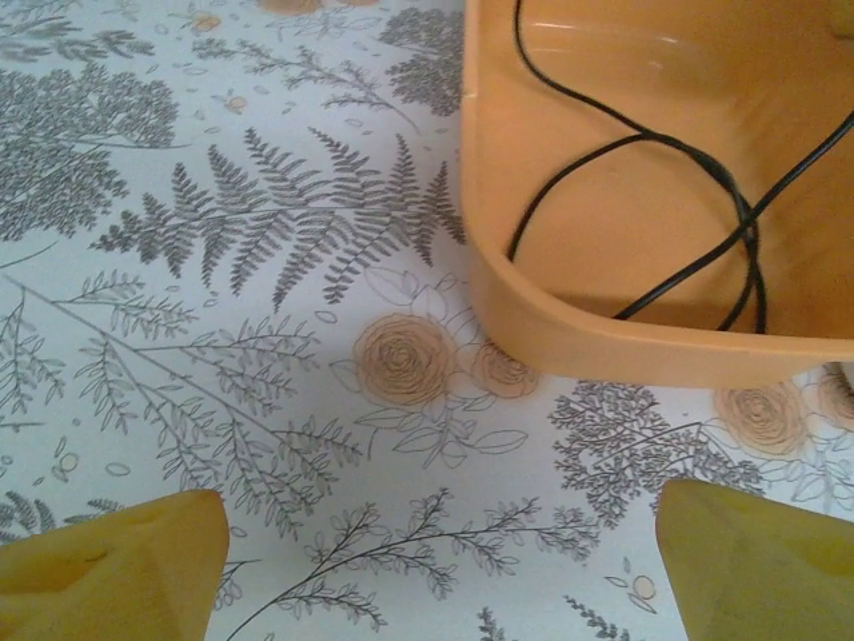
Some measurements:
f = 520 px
the orange tray at (x=749, y=80) offset left or right of the jaws (cm) = right: 16.3
end effector approach offset of the orange tray at (x=749, y=80) (cm) = 22.7
the orange tray at (x=749, y=80) up/down offset (gripper frame) (cm) = up: 6.8
